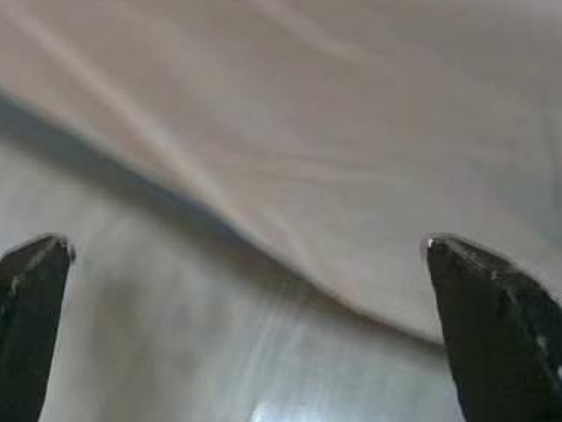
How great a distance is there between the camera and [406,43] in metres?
0.191

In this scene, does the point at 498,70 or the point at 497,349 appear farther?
the point at 498,70

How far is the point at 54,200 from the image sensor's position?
0.555m

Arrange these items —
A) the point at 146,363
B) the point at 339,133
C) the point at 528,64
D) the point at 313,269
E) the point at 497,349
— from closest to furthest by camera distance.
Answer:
the point at 497,349 < the point at 528,64 < the point at 339,133 < the point at 313,269 < the point at 146,363

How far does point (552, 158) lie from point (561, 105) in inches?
0.97

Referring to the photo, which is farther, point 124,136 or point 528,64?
point 124,136

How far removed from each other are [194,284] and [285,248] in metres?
0.249

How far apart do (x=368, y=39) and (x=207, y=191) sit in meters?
0.132

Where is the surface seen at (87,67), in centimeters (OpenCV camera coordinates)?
(-9.7, -7.1, 29.0)

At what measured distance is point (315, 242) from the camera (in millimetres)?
302

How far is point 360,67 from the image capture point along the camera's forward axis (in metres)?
0.209

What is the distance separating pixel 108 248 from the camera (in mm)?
546

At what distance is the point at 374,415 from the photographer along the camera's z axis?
520 millimetres

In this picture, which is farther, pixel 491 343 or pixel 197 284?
pixel 197 284

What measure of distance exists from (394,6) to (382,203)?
0.103 metres

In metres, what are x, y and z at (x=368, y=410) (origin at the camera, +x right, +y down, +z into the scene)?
(0.070, 0.162, 0.521)

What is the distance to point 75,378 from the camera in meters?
0.508

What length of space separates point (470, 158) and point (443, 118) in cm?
2.0

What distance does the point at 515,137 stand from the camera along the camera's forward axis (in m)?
0.205

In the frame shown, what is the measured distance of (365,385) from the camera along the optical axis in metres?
0.527

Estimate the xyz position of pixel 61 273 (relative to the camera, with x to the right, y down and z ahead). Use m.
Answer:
(-0.039, 0.011, 0.106)

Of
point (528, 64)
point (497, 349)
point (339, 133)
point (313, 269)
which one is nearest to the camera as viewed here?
point (497, 349)

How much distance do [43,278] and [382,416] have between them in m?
0.467
